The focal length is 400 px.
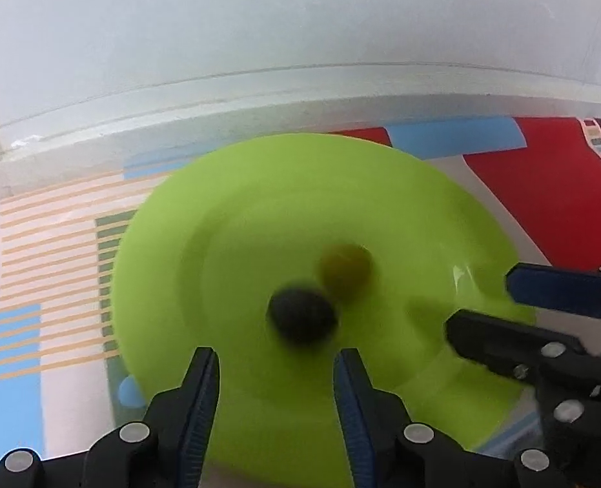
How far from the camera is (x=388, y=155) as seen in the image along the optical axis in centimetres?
25.0

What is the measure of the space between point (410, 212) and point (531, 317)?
9.4 centimetres

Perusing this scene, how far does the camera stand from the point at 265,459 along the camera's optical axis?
12.8cm

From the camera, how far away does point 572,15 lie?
0.276 m

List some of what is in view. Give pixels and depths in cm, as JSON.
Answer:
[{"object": "lime green plate", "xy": [410, 183], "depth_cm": 23.9}, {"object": "yellow-green fruit", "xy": [346, 264], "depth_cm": 19.6}, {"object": "dark purple fruit", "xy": [302, 315], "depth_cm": 16.9}]

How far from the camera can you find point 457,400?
0.495 ft

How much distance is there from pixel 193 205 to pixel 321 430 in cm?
13.4

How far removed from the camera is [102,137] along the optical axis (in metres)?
0.214

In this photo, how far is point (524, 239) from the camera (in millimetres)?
240

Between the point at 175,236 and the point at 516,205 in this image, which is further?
the point at 516,205

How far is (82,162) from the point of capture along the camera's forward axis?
218 mm

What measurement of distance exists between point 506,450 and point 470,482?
0.389ft

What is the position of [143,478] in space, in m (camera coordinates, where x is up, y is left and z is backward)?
(-0.043, 0.028, -0.060)

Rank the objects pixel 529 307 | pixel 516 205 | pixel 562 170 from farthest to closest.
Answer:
pixel 562 170 → pixel 516 205 → pixel 529 307

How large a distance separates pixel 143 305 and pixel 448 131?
0.262 meters

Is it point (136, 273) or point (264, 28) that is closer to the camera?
point (136, 273)

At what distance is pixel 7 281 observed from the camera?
0.180 metres

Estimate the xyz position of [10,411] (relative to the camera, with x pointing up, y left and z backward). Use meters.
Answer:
(-0.077, 0.133, -0.135)
